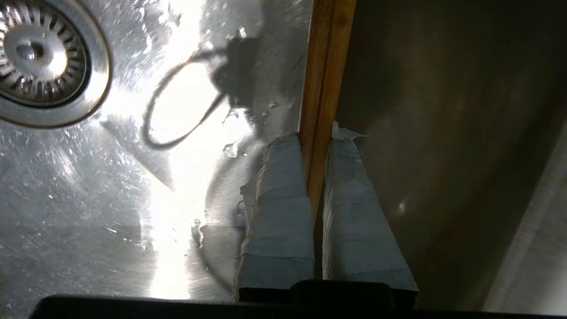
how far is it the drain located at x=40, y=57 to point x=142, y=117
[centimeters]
I'd say 8.8 centimeters.
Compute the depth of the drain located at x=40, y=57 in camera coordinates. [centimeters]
Maybe 23.2 centimeters.
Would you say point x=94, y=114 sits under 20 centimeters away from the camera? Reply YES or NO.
NO
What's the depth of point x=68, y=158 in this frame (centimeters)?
It's about 26.3 centimeters away.
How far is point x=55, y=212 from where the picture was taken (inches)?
It's 10.8 inches away.
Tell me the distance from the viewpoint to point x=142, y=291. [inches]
12.7 inches from the camera.
